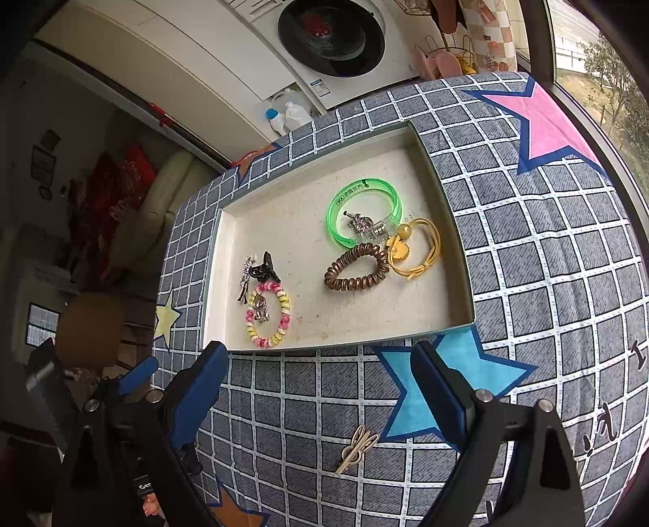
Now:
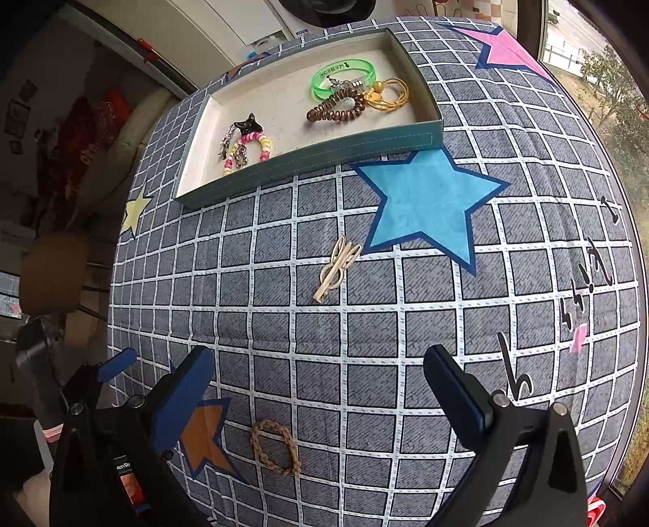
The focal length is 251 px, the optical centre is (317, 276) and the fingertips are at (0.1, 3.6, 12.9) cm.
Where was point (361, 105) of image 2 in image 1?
[384, 267]
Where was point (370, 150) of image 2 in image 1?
[393, 335]
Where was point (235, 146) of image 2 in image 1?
[253, 294]
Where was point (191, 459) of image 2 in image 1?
out of view
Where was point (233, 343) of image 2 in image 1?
[270, 481]
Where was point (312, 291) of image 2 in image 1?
[335, 462]
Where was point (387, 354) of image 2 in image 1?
[393, 512]
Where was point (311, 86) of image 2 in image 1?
[327, 222]
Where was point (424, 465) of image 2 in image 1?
out of view
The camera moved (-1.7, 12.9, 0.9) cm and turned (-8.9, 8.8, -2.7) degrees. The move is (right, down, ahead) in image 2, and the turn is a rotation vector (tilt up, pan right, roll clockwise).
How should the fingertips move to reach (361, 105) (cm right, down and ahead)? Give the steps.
In image 1: (384, 267)
Lens distortion: too large to triangulate
Depth ≈ 19.8 cm
Right of the camera ≈ 4.3 cm
Down from the camera ≈ -16.5 cm
From the fingertips = (right, down, depth) − fingertips = (4.3, -16.5, 19.8) − (0.1, 3.6, 12.9) = (4.2, -20.1, 6.9) cm
Would the fingertips close on that exact spot? no
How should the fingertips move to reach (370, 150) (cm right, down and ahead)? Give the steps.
In image 1: (393, 335)
Lens distortion: too large to triangulate
Depth ≈ 18.8 cm
Right of the camera ≈ 4.5 cm
Down from the camera ≈ -10.6 cm
From the fingertips = (right, down, depth) − fingertips = (4.5, -10.6, 18.8) − (0.1, 3.6, 12.9) = (4.4, -14.2, 5.9) cm
Would the fingertips close on that exact spot? no
